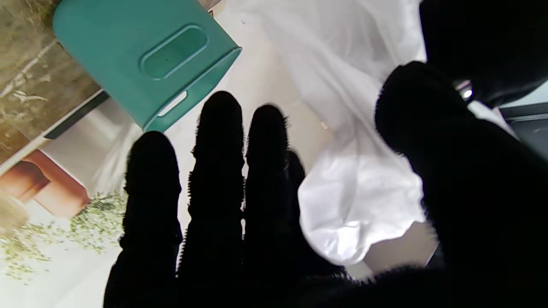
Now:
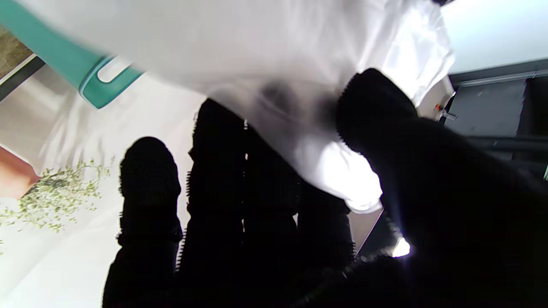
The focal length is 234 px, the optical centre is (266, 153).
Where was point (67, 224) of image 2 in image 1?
[108, 247]
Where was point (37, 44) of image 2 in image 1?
[109, 84]
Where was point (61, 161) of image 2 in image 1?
[110, 186]
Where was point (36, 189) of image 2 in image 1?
[86, 210]
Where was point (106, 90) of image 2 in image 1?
[160, 124]
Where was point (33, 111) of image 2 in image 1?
[93, 138]
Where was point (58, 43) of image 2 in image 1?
[130, 86]
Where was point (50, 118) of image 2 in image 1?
[107, 146]
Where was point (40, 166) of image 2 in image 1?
[93, 189]
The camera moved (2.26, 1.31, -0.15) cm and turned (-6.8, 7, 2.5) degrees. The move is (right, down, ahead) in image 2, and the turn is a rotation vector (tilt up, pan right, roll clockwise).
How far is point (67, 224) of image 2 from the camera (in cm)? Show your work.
Match in image 1: (108, 247)
Lens distortion: small
With the camera's turn undone = (108, 247) rotated by (6.8, -7, -2.5) degrees = (75, 231)
Parallax in x = 75 - 67 = 8 px, too small to triangulate
Depth ~ 53.0 cm
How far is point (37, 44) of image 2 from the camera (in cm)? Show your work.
Match in image 1: (109, 84)
Lens distortion: too large to triangulate
Depth ~ 21.8 cm
